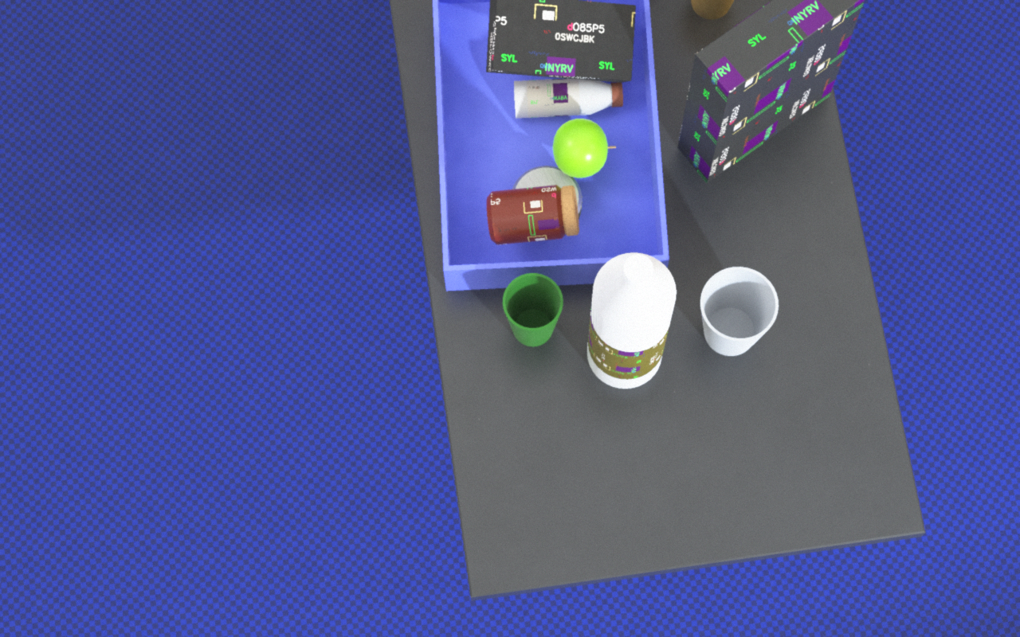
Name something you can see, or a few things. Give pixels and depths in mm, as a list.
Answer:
- jar (532,214): 2203 mm

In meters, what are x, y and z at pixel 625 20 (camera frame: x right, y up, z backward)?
(0.137, 0.354, -2.280)

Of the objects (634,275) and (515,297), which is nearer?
(634,275)

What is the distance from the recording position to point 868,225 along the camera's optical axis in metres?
2.938

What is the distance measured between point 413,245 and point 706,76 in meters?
0.933

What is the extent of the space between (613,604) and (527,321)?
26.17 inches

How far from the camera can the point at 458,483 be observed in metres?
2.214

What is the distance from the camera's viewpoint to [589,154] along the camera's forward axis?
2241mm

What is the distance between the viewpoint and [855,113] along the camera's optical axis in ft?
9.818

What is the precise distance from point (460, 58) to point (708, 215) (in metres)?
0.363

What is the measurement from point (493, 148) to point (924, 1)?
40.51 inches

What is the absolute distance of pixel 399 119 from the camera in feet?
9.836

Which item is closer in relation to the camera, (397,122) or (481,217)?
(481,217)

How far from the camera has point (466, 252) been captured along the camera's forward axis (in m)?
2.293

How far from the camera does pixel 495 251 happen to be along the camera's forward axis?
229.3cm

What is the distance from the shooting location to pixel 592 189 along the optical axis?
2315mm

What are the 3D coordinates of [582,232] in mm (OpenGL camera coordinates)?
(86, 104, -2299)

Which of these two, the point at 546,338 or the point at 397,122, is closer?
the point at 546,338
